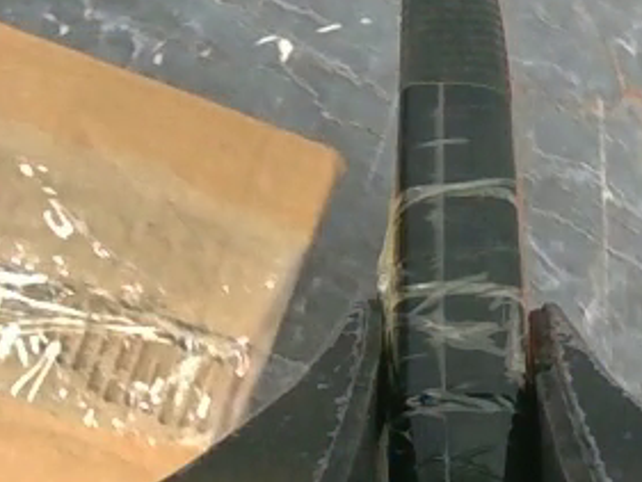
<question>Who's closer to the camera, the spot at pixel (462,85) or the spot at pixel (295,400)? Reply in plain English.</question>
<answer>The spot at pixel (295,400).</answer>
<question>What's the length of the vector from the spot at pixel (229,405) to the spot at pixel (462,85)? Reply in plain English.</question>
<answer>They're about 4.2 inches apart.</answer>
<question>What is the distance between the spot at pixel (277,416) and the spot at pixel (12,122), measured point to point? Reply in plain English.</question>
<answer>5.4 inches</answer>
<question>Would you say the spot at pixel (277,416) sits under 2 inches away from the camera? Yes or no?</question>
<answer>no</answer>
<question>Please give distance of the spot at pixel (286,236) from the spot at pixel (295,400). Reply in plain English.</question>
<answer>4.7 inches</answer>
